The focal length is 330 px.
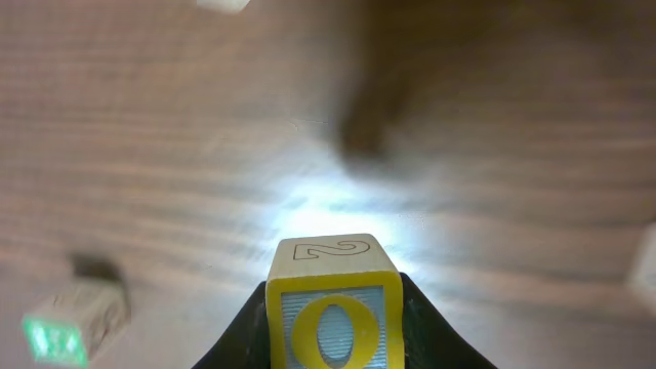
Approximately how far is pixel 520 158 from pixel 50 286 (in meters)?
0.254

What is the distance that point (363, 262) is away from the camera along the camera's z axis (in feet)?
0.265

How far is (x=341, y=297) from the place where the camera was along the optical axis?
7.4 centimetres

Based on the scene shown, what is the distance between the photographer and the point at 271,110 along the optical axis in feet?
0.435

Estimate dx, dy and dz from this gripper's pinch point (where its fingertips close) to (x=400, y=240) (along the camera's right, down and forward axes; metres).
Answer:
(0.033, -0.010, 0.050)

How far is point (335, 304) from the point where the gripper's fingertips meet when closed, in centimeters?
2.2

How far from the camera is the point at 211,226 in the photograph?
159 mm

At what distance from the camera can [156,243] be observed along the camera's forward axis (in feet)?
0.551

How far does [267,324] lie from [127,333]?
173 millimetres

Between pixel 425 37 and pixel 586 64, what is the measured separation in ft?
0.176

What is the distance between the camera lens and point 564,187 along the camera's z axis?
0.126 meters

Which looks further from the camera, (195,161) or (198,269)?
(198,269)

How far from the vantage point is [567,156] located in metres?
0.122

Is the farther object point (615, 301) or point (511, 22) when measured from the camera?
point (615, 301)

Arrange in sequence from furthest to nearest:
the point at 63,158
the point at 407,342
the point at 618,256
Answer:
the point at 63,158
the point at 618,256
the point at 407,342

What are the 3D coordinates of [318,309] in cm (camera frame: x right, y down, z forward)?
(-0.1, 2.8, 7.4)

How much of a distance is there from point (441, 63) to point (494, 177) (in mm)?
49

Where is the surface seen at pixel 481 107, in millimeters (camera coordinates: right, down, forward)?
(57, -28, 120)

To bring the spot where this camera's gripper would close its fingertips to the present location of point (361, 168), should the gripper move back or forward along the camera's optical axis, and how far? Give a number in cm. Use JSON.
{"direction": "forward", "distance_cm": 4.1}

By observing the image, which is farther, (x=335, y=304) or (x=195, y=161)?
(x=195, y=161)

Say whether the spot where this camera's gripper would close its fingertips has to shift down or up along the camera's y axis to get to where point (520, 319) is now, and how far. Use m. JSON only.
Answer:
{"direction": "down", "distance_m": 0.027}

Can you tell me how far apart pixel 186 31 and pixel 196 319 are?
147mm

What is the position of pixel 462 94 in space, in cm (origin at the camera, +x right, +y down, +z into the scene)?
(5.0, -3.2, 11.9)

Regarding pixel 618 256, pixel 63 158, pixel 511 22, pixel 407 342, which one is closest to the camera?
pixel 407 342

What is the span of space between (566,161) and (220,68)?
13.5 cm

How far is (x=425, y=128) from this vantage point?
0.126m

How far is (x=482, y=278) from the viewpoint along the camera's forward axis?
14.5 centimetres
